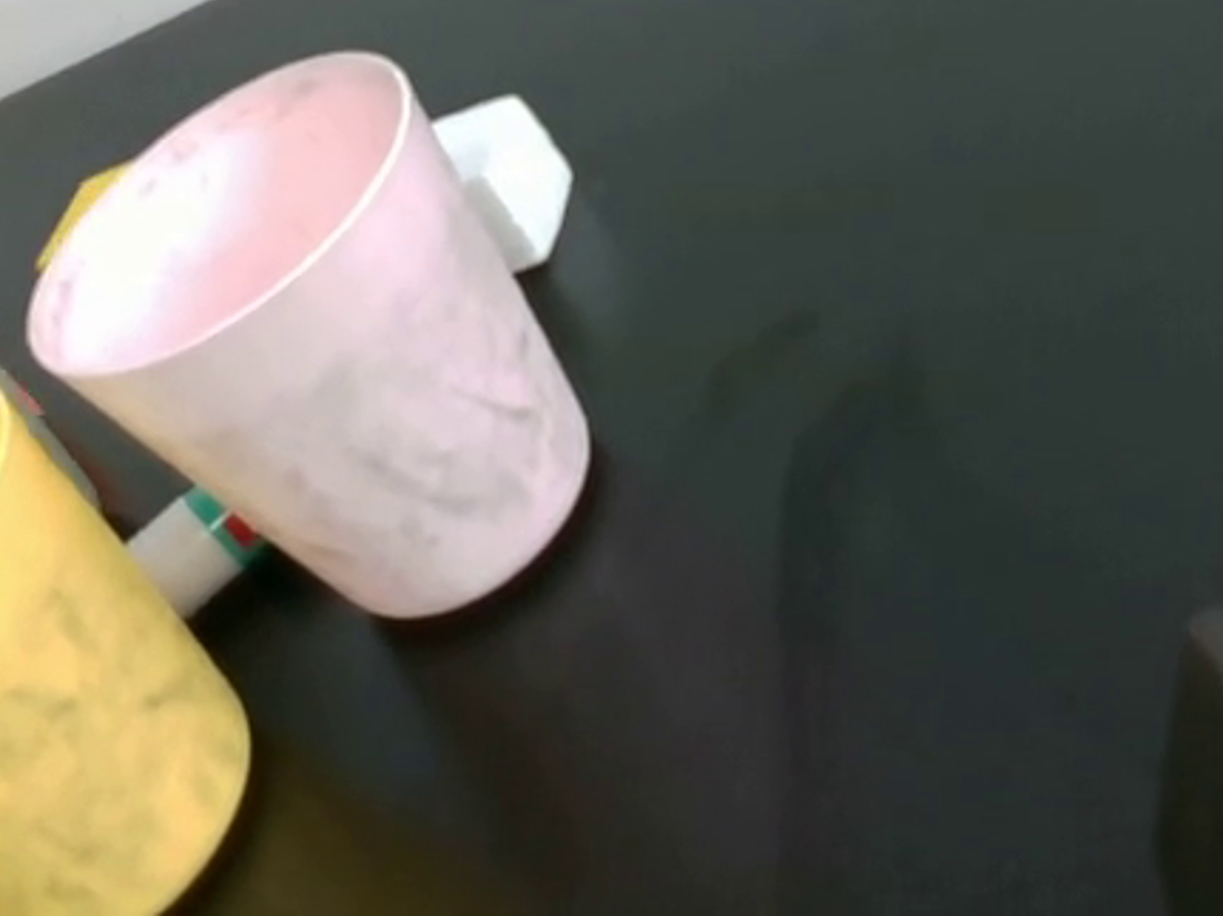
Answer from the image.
- To centre the pink cup in a zoomed-in view, which direction should the view window pan, right or left?
- left
- If the pink cup must leave the photo by the nearest side, which way does it travel, right or left?
- left
